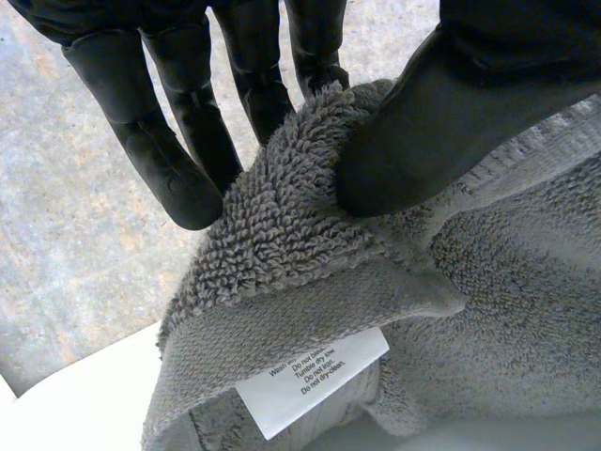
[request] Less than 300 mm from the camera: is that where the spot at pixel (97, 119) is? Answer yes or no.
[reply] No
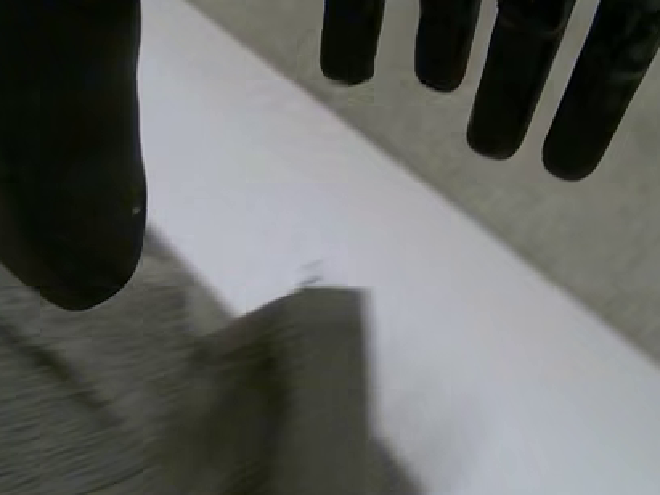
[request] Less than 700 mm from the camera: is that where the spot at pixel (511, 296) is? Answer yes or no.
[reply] Yes
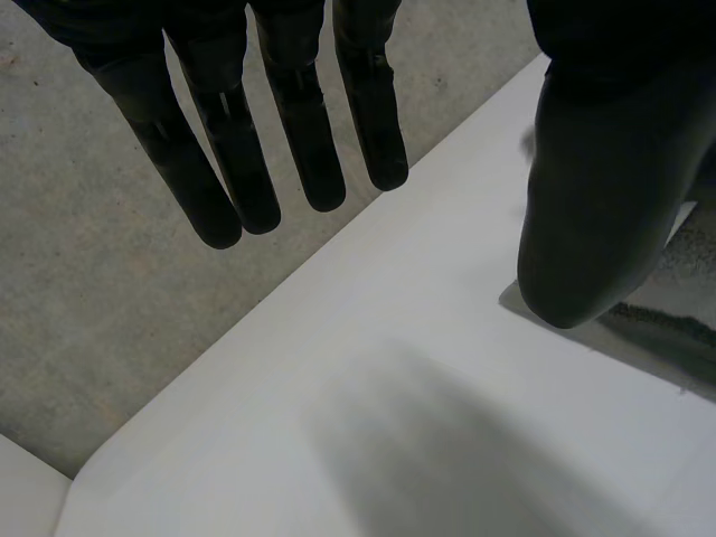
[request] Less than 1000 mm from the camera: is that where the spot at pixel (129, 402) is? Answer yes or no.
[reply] Yes
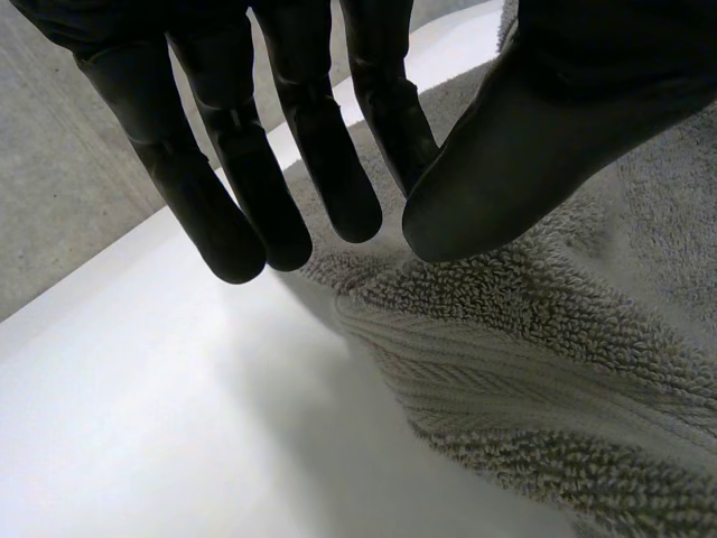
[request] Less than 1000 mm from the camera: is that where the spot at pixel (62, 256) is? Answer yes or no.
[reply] Yes
